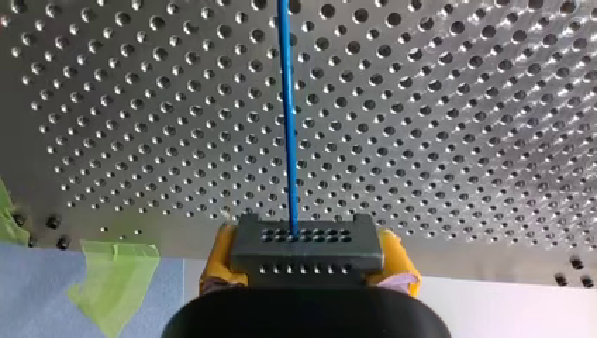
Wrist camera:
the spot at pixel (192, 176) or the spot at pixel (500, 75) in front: spot at pixel (500, 75)
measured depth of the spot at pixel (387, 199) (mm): 365
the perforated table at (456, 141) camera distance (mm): 321
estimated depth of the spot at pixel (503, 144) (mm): 322
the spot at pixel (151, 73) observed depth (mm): 282
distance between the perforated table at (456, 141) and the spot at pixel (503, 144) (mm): 35
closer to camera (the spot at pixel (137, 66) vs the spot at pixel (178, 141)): spot at pixel (137, 66)
